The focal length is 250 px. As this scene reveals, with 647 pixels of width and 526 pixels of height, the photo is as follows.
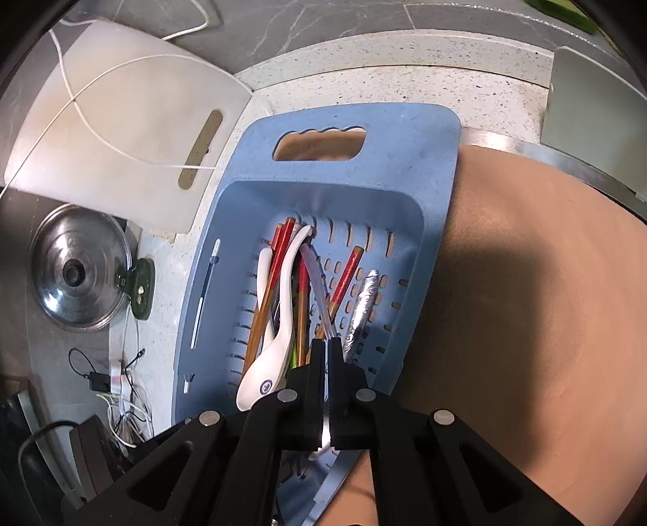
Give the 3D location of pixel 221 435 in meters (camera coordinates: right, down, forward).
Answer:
(-0.032, 0.048, 0.062)

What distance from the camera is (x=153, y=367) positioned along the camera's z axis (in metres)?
0.39

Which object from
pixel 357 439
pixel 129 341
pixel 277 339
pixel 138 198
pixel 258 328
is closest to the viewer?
pixel 357 439

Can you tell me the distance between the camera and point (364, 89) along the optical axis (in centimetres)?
22.1

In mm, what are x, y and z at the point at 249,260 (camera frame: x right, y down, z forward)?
(-72, -19, 233)

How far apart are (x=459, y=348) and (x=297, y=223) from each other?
17.0 cm

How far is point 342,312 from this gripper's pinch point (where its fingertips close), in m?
0.07

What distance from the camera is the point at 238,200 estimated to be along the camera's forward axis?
19.9 centimetres

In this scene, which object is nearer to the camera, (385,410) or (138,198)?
(385,410)

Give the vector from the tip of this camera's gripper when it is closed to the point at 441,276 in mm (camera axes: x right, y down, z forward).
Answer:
(76, -40, 23)

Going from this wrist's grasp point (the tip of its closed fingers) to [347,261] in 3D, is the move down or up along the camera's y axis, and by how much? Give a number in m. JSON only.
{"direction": "up", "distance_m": 0.052}

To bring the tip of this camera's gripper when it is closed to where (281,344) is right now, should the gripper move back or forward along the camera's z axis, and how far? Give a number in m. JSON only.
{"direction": "forward", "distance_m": 0.074}

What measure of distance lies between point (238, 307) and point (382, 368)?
0.17m

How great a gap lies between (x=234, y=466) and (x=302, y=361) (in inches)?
6.21

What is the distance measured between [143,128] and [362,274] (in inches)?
13.95

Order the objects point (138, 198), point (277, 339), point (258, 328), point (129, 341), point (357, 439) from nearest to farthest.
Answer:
point (357, 439)
point (277, 339)
point (258, 328)
point (138, 198)
point (129, 341)

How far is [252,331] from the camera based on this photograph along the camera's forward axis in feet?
0.79

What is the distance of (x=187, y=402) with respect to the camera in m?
0.21

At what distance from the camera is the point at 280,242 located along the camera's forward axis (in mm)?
226

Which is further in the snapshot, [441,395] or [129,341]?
[129,341]

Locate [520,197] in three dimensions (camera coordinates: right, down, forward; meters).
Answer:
(0.133, -0.057, 0.124)

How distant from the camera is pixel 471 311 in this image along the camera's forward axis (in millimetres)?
138

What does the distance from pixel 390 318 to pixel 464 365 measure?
0.07m

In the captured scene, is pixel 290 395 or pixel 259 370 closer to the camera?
pixel 290 395

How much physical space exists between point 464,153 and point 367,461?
0.815 feet

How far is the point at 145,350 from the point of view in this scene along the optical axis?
1.347ft

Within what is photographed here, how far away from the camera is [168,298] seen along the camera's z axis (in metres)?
0.36
